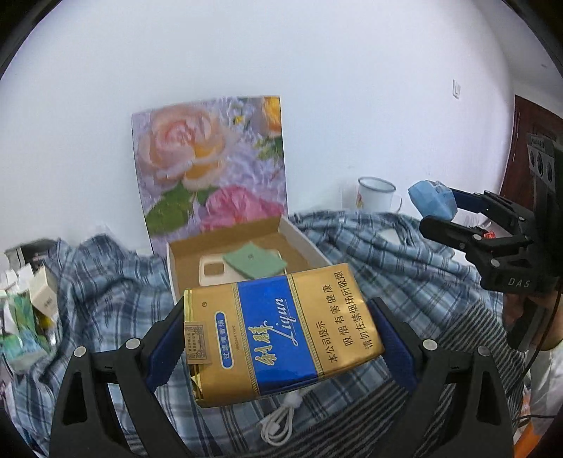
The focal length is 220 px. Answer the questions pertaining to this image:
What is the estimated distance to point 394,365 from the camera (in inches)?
2.82

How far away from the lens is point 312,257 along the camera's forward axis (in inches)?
14.93

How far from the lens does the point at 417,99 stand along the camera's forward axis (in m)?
0.55

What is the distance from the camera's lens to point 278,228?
1.508 feet

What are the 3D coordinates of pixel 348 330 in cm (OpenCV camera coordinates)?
(3.0, 4.2, 8.8)

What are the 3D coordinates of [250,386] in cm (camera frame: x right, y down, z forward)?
(-1.2, 5.9, 7.0)

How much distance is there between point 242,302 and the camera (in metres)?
0.09

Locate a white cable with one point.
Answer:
[281,419]

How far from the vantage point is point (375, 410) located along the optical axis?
164 millimetres

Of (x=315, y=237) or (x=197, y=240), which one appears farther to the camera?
(x=315, y=237)

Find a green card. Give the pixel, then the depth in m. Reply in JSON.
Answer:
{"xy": [253, 264], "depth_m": 0.356}

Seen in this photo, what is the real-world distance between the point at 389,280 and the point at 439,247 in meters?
0.18

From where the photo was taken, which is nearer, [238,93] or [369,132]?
[238,93]

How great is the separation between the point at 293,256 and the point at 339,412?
282mm

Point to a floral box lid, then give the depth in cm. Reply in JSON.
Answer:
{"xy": [211, 169], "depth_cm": 37.7}

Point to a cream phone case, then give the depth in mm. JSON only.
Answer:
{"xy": [214, 273], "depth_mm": 356}

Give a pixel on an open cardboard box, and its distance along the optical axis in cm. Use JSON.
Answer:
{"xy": [296, 242], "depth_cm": 41.6}

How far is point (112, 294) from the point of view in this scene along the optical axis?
0.28m

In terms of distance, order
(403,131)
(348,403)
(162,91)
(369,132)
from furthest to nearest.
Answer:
(403,131), (369,132), (162,91), (348,403)

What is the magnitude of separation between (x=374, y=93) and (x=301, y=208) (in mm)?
415

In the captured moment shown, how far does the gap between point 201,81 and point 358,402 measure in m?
0.56

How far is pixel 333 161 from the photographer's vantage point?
546 millimetres
